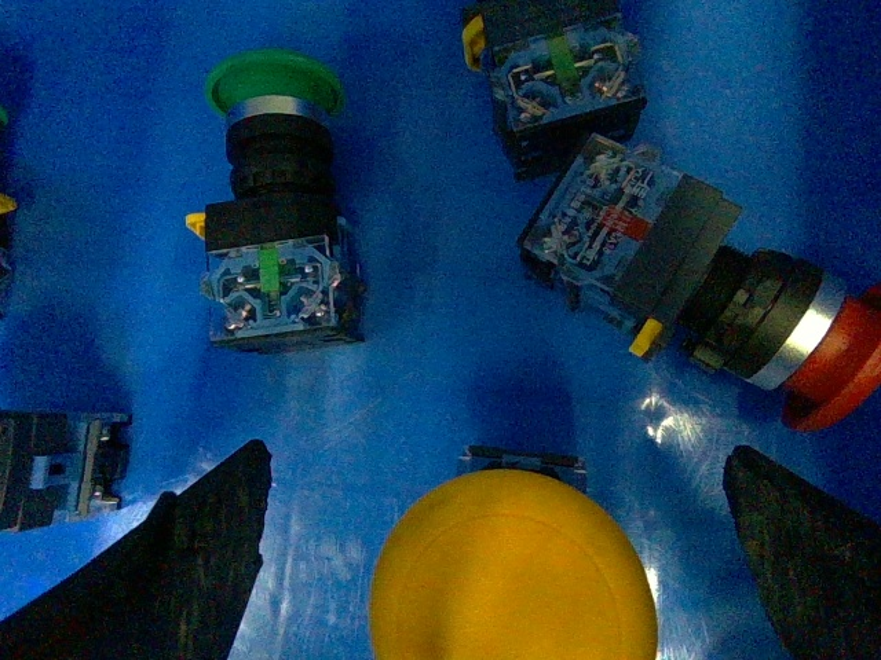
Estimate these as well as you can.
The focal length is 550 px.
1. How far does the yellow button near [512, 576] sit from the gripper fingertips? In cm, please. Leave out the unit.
3.2
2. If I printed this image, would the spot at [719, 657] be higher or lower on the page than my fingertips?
Lower
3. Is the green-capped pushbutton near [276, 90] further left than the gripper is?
Yep
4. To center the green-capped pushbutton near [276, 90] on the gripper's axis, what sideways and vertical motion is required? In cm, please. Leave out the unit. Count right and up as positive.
[-5.3, 5.4]
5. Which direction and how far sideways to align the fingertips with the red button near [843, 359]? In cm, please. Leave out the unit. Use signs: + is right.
7.2
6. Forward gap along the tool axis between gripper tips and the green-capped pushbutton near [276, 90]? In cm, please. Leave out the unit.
8.2
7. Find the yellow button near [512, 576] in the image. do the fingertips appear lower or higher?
Higher
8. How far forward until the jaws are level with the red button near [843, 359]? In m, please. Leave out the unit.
0.015
